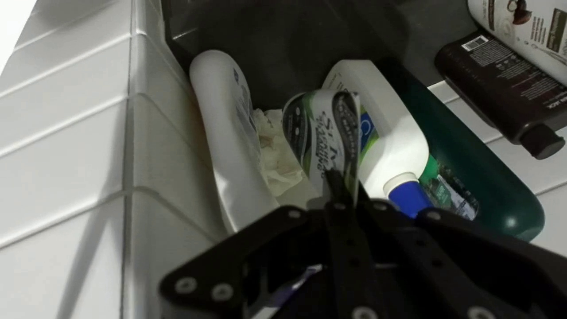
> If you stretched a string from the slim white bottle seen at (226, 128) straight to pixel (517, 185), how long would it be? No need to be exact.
That's roughly 23 cm.
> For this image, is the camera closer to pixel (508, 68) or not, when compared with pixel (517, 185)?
No.
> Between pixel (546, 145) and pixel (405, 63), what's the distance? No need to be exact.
Estimated: 17 cm.
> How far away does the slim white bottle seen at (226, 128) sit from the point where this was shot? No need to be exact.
Close to 23 cm.
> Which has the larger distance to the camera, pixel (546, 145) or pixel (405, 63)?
Looks like pixel (405, 63).
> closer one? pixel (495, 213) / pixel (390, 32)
Going with pixel (495, 213).
